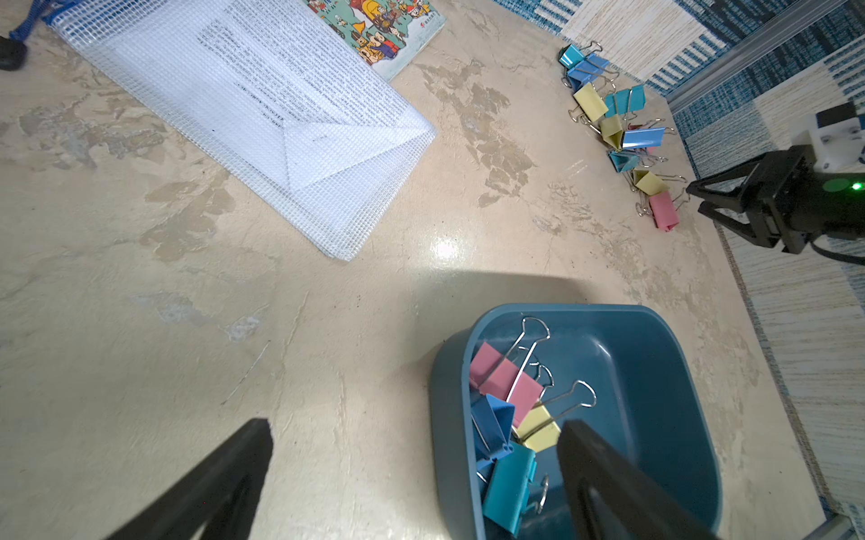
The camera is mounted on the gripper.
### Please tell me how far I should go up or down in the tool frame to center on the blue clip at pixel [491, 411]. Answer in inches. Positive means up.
-3.5

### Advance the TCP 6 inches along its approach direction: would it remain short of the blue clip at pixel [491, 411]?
no

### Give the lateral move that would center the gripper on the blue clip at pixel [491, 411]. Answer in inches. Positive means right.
+1.9

